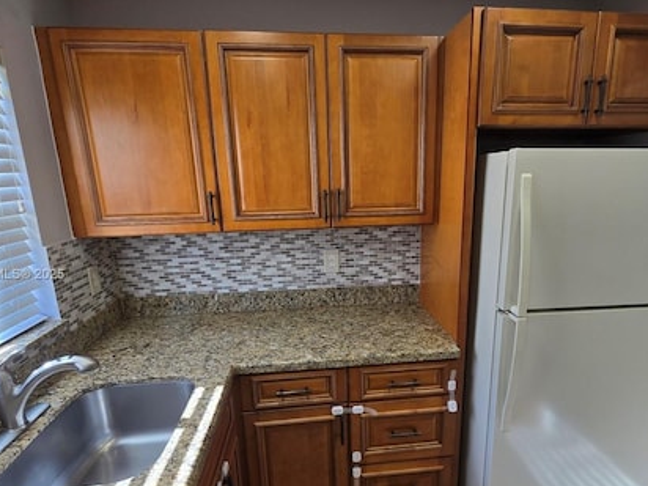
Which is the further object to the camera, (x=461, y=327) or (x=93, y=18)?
(x=93, y=18)

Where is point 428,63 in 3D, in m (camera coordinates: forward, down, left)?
(1.65, -0.72, -0.44)

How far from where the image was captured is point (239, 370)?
1518 mm

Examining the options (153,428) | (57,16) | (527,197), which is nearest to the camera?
(527,197)

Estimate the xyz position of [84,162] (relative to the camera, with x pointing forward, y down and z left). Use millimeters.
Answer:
(1718, -301, 920)

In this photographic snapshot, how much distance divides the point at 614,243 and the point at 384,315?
103 cm

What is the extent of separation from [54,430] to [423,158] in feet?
5.30

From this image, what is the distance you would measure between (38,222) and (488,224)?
5.32 feet

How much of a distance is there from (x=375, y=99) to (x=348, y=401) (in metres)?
1.23

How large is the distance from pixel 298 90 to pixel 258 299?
1020mm

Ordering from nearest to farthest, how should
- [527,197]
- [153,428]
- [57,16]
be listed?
1. [527,197]
2. [153,428]
3. [57,16]

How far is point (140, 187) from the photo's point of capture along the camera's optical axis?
1.73 meters

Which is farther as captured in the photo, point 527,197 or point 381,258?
point 381,258

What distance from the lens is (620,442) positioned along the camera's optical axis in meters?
1.43

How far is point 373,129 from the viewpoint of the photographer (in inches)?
66.3

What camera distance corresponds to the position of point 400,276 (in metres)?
2.10

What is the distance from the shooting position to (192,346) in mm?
1707

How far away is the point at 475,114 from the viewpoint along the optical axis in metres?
1.42

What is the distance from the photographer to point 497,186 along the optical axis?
4.46 feet

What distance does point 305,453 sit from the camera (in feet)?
5.34

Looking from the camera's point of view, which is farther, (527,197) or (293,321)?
(293,321)

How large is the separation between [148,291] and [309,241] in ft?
2.74

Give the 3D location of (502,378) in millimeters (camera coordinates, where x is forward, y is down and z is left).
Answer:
(1376, 501, -664)
